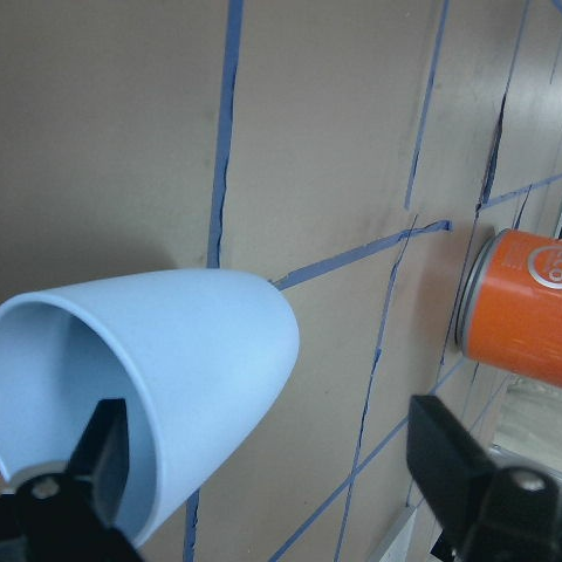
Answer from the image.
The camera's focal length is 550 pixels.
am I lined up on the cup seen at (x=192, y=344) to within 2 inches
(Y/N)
Y.
